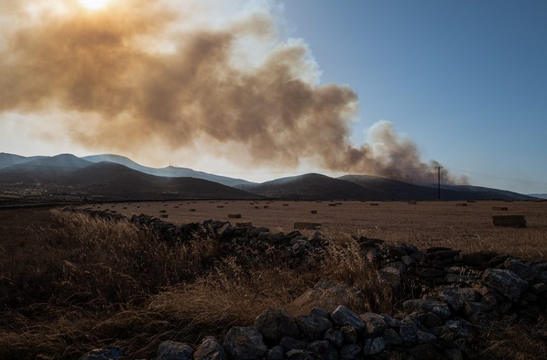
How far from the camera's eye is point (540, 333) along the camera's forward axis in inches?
211

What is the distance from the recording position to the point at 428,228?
14.0 meters

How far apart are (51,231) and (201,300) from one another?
1659cm

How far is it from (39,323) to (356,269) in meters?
6.76

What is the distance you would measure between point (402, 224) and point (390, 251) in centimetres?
922

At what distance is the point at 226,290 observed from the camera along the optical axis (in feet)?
25.9

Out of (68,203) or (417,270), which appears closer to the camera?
(417,270)

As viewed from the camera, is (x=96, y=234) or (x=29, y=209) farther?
(x=29, y=209)

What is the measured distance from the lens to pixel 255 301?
664 cm

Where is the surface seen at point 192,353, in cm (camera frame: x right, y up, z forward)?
(-114, -242, 457)

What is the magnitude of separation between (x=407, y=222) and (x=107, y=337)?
15.9 metres

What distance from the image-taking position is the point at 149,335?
5367mm

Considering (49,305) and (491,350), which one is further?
(49,305)

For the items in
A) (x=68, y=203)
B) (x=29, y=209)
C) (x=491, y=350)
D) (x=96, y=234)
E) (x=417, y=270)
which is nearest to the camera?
(x=491, y=350)

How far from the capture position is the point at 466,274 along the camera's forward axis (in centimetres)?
692

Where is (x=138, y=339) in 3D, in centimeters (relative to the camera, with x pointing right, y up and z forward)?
(-215, -256, 524)

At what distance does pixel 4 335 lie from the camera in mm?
5328

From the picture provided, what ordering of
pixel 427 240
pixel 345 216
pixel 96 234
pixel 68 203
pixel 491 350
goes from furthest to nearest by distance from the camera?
pixel 68 203, pixel 345 216, pixel 96 234, pixel 427 240, pixel 491 350

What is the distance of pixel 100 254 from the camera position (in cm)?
1120

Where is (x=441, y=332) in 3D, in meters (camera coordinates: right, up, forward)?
(2.78, -2.52, 5.41)

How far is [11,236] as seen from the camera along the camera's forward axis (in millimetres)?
17469

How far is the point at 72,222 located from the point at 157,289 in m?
17.1

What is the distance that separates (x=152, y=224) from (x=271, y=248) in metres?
8.16
